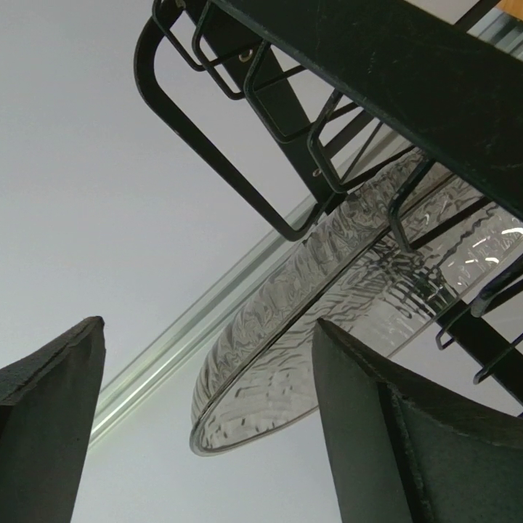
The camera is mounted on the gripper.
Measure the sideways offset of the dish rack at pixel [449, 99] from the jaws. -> right: 0.037 meters
